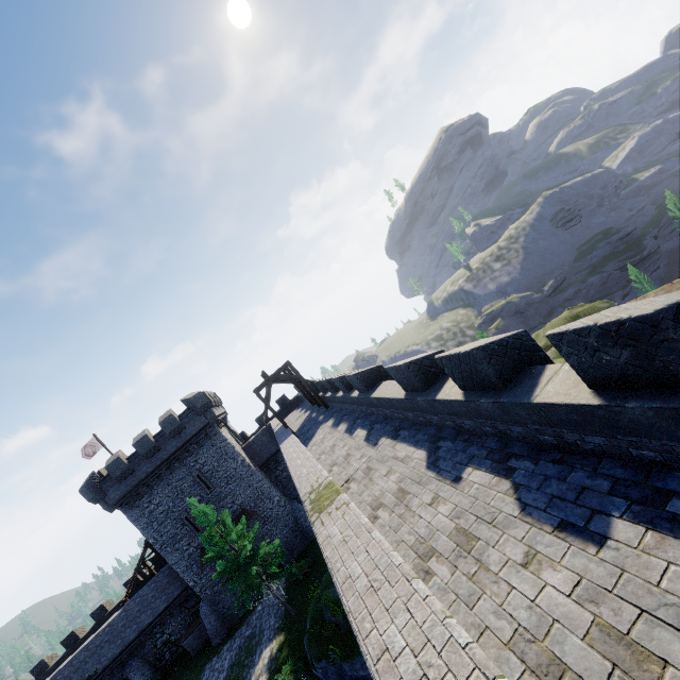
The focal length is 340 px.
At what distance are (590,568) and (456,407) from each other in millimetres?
3889

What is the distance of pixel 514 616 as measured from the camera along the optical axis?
13.1 feet

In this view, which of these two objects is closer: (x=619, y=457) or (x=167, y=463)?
(x=619, y=457)

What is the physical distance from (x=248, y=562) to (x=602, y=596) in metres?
23.9

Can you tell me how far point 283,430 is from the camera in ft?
73.9

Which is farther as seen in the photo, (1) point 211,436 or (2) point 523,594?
(1) point 211,436

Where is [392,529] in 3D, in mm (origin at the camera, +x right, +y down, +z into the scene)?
(1091, 3933, 7051)

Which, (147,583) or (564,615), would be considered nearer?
(564,615)

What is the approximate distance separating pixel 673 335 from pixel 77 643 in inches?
1934

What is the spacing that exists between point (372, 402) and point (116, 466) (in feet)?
84.5

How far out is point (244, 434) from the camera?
37.8 m

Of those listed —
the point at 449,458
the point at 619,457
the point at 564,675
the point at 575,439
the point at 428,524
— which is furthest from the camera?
the point at 449,458

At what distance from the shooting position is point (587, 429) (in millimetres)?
4730

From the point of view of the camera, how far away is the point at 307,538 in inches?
1224

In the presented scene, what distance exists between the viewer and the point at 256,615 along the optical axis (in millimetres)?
26969

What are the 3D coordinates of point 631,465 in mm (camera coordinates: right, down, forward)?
(3840, 1658, 4477)

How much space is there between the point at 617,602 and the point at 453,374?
169 inches

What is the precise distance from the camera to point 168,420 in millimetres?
29281

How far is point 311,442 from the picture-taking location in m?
18.7

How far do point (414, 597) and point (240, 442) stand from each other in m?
33.3

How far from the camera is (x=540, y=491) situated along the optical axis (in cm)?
520

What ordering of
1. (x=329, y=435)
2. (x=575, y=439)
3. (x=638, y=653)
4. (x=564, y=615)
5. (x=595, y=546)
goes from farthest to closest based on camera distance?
(x=329, y=435) → (x=575, y=439) → (x=595, y=546) → (x=564, y=615) → (x=638, y=653)

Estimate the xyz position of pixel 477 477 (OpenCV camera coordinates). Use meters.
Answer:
(2.63, 2.63, 6.49)
